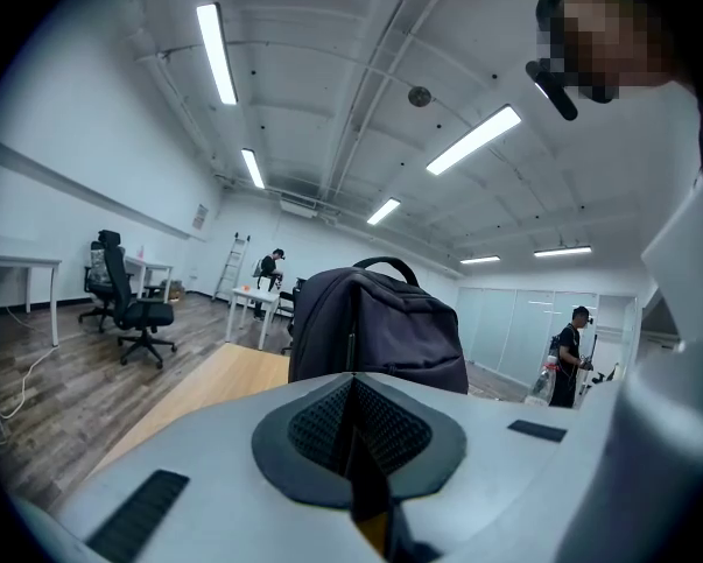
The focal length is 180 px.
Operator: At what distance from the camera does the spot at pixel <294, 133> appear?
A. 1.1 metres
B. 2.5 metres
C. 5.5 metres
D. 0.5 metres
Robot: B
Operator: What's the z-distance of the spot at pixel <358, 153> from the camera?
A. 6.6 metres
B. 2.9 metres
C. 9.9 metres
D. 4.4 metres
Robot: B
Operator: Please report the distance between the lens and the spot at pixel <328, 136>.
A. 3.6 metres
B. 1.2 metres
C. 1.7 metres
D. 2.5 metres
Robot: D
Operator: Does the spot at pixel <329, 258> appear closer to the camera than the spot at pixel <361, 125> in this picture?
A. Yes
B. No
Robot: B
